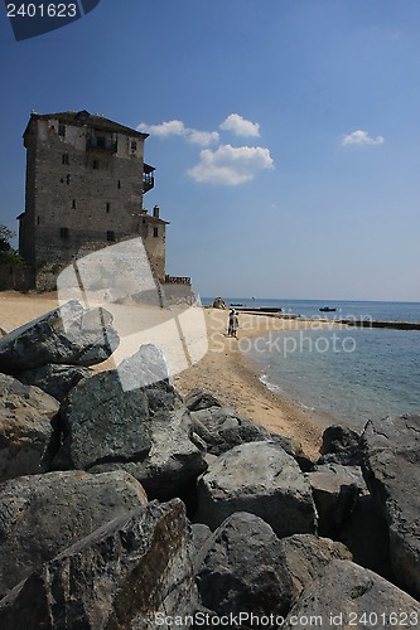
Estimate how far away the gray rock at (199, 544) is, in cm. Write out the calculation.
Edges: (195, 523), (196, 562)
Physical size ≈ 33.6 cm
Apparent size = √((196 − 195)² + (562 − 523)²) = 39 px
Focal length ≈ 430 px
Distance = focal length × physical size / apparent size = 430 × 33.6 / 39 = 370.5 cm
